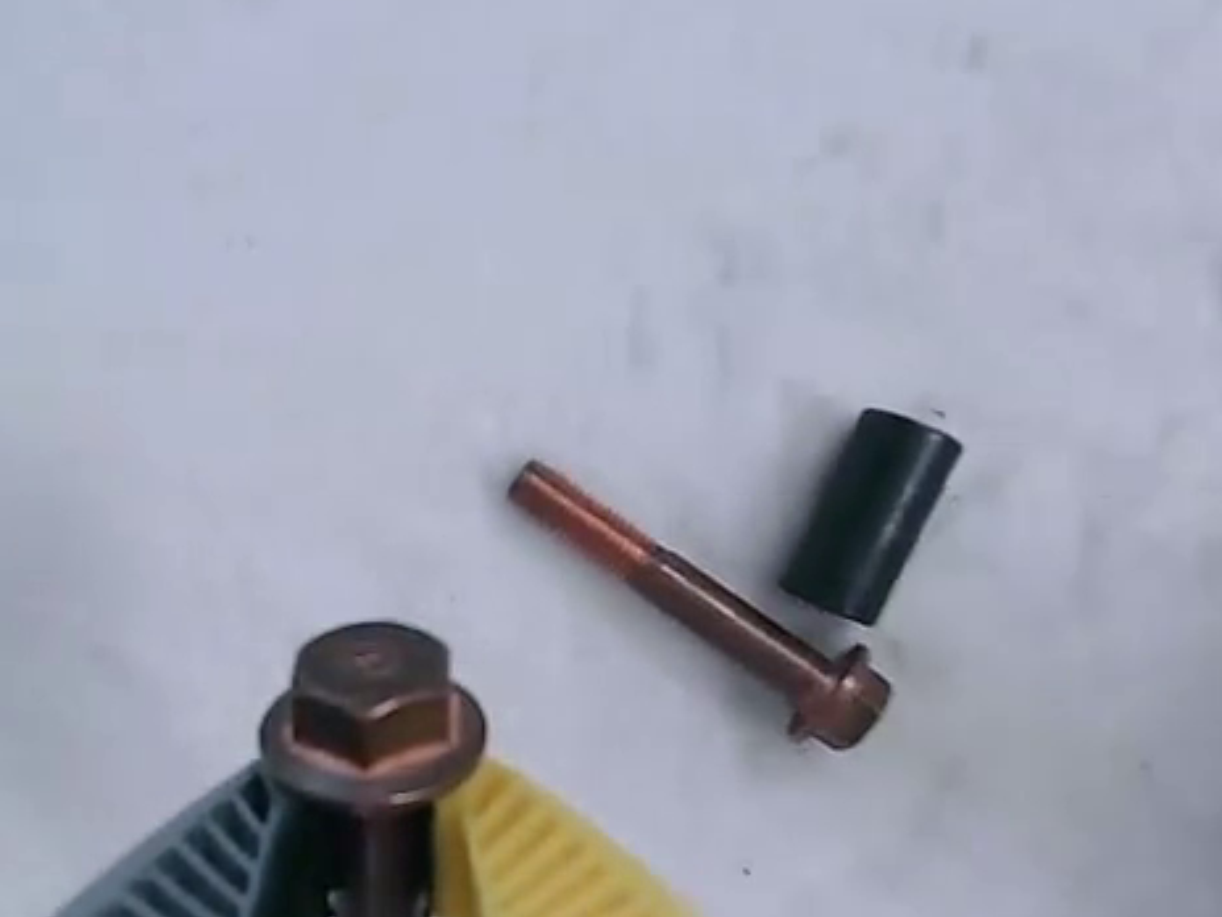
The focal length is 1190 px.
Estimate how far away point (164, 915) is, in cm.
9.7
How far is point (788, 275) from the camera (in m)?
0.209
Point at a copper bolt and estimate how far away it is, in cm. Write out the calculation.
Pixel: (841, 696)
Endpoints: (566, 541), (875, 718)
Size in pixels = sqrt((875 - 566)^2 + (718 - 541)^2) = 356 px
Real size: about 6.0 cm
Distance from the camera = focal length * real size / size in pixels = 1190 * 6.0 / 356 = 20.1 cm
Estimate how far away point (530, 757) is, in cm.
22.1
